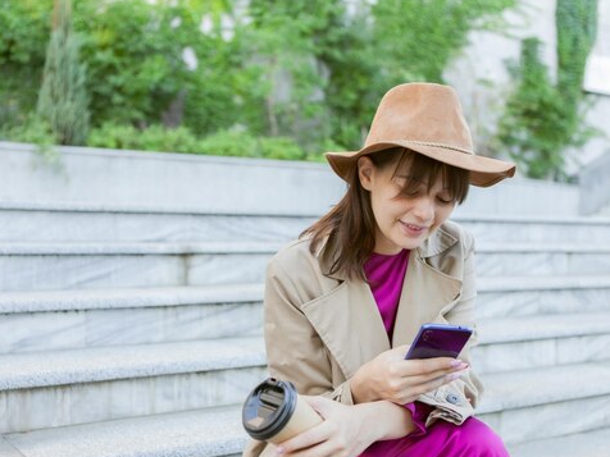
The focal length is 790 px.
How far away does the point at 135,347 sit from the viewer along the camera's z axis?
2941 millimetres

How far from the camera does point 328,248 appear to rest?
1.71 metres

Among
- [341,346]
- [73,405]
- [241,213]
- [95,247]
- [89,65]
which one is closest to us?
[341,346]

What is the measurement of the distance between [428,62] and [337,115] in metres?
1.25

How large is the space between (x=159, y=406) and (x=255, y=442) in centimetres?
106

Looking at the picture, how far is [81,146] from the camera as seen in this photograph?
560 centimetres

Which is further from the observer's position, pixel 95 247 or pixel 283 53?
pixel 283 53

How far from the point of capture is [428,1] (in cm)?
855

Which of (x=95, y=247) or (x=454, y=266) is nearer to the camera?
(x=454, y=266)

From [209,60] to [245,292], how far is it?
412 cm

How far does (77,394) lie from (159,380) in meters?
0.28

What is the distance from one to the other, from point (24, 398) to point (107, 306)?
61 centimetres

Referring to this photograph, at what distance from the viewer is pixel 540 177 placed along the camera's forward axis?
905 cm

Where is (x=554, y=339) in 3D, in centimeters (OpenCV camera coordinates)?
(114, 51, 366)

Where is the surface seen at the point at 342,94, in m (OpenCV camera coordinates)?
(0.37, -1.32, 7.77)

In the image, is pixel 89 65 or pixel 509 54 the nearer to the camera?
pixel 89 65

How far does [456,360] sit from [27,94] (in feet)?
17.5

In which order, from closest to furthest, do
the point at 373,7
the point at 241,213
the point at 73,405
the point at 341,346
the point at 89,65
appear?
the point at 341,346
the point at 73,405
the point at 241,213
the point at 89,65
the point at 373,7

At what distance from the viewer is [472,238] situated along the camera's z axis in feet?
6.18

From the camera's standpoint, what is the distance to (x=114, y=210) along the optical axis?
3.98 m

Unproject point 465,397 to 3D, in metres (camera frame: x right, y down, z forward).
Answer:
(0.35, 0.37, 1.73)

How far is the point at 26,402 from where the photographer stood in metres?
2.39

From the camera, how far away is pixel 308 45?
24.1ft
